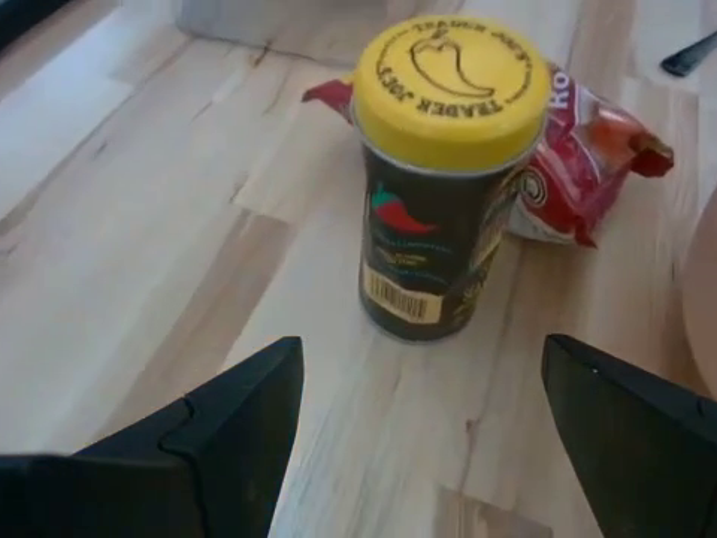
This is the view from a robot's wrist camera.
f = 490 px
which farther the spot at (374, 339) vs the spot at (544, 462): The spot at (374, 339)
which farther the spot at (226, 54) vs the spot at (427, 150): The spot at (226, 54)
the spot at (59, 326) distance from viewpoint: 20.0 cm
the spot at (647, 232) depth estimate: 22.0 cm
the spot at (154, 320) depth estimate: 20.1 cm
